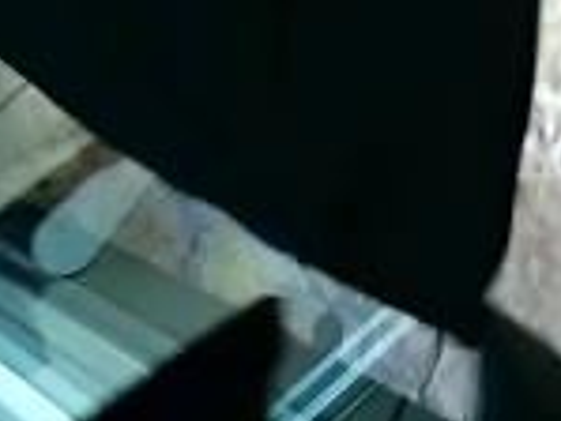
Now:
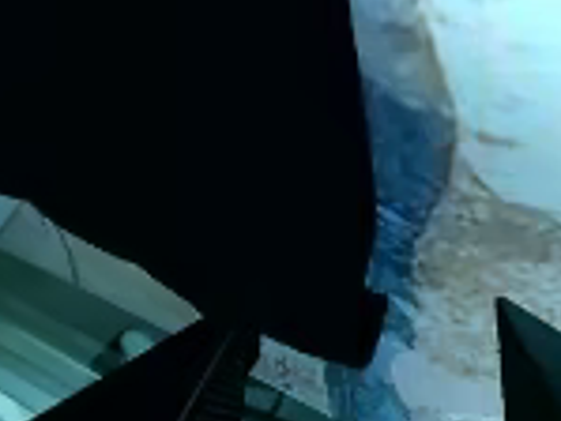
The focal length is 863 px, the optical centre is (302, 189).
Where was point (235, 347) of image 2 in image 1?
on the gripper
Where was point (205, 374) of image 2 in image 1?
on the gripper
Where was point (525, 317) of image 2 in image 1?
on the gripper
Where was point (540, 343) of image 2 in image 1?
on the gripper
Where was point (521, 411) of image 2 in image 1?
on the gripper
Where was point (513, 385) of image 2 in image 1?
on the gripper
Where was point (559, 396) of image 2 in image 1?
on the gripper
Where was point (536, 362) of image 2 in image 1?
on the gripper
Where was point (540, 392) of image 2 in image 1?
on the gripper
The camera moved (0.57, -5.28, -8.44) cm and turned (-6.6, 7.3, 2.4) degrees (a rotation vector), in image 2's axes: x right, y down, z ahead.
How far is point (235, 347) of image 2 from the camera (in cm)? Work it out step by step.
Same point in image 1: it moves with the camera, so can't triangulate
Depth ≈ 14.8 cm
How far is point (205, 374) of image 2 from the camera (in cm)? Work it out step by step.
Same point in image 1: it moves with the camera, so can't triangulate
Depth ≈ 13.1 cm
